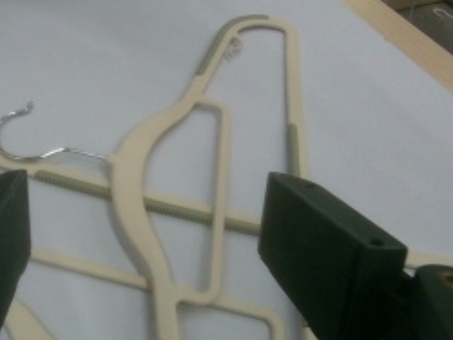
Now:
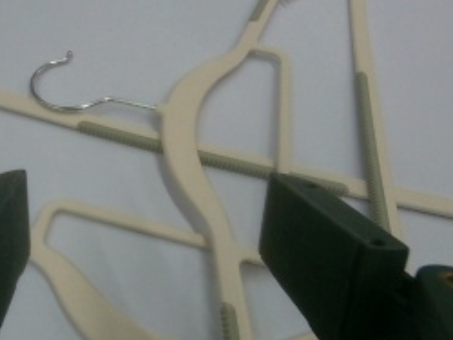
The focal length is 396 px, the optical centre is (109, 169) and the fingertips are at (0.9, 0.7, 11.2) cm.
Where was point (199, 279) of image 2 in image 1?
[141, 318]
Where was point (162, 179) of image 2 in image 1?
[110, 225]
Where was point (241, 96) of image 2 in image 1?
[186, 146]
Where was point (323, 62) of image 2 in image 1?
[259, 114]
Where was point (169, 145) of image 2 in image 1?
[118, 192]
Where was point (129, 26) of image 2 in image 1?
[86, 79]
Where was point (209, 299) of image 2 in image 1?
[148, 337]
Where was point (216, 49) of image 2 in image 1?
[164, 102]
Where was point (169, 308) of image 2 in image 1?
out of view
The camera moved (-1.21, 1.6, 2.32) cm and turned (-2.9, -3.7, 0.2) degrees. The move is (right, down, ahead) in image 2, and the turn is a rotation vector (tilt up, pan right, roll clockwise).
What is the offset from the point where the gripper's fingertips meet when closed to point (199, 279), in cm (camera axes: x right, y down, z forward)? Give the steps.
In image 1: (141, 318)
Lens distortion: small
With the camera's turn undone = (141, 318) rotated by (2.9, 3.7, -0.2) degrees = (167, 296)
Shift in x = 167 - 199 = -32 px
Pixels from centre = 167 - 109 = 58 px
Depth = (focal length · move right - pixels from centre · move ahead) / shift = (396 · (-1.21) - 58 · 2.32) / (-32) = (-479.16 - 134.56) / (-32) = -613.72 / (-32) = 19.2 cm
Right of the camera = (x - centre x) · depth / focal length = (199 - 109) · 19.2 / 396 = 4.4 cm
Down from the camera = (y - centre y) · depth / focal length = (279 - 169) · 19.2 / 396 = 5.3 cm
Offset = (right, down, depth) - fingertips = (4.4, 5.3, 19.2) - (0.9, 0.7, 11.2) = (3.5, 4.6, 8.0) cm
Between the fingers? no
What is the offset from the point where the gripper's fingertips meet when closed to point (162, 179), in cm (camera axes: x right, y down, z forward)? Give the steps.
In image 1: (110, 225)
Lens distortion: small
With the camera's turn undone = (110, 225) rotated by (2.9, 3.7, -0.2) degrees = (136, 205)
Shift in x = 136 - 162 = -26 px
Pixels from centre = 136 - 109 = 27 px
Depth = (focal length · move right - pixels from centre · move ahead) / shift = (396 · (-1.21) - 27 · 2.32) / (-26) = (-479.16 - 62.64) / (-26) = -541.8 / (-26) = 20.8 cm
Right of the camera = (x - centre x) · depth / focal length = (162 - 109) · 20.8 / 396 = 2.8 cm
Down from the camera = (y - centre y) · depth / focal length = (179 - 169) · 20.8 / 396 = 0.5 cm
Offset = (right, down, depth) - fingertips = (2.8, 0.5, 20.8) - (0.9, 0.7, 11.2) = (1.9, -0.2, 9.6) cm
Between the fingers? no
